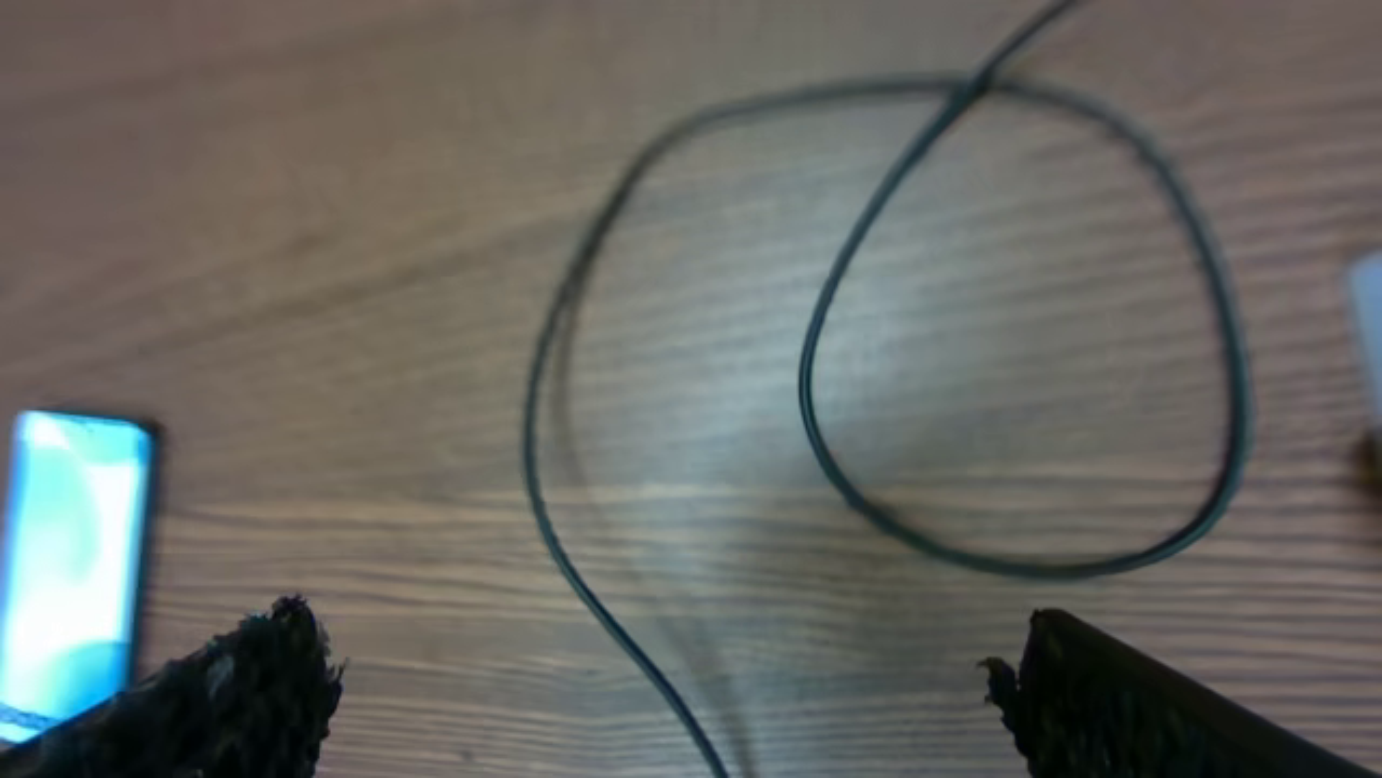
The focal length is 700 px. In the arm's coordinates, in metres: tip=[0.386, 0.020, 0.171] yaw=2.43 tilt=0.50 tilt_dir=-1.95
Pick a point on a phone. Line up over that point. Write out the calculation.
Phone: at (83, 461)
Going straight down, the gripper lands at: (769, 496)
Gap right in the image ~ -0.323 m
Gap up in the image ~ 0.007 m
Image right, in the arm's axes = (cos(yaw), sin(yaw)) = (cos(2.43), sin(2.43)) = (-0.757, 0.653)
Image up, in the arm's axes = (-sin(yaw), cos(yaw)) = (-0.653, -0.757)
Move = gap right * image right + gap up * image up = -0.323 * (-0.757, 0.653) + 0.007 * (-0.653, -0.757) = (0.240, -0.216) m
Goal = tip + move = (0.386, 0.020) + (0.240, -0.216) = (0.626, -0.196) m
Distance to move = sqrt(0.240**2 + (-0.216)**2) = 0.323 m
Lined up already (within 0.02 m)? 0.323 >= 0.02, so no
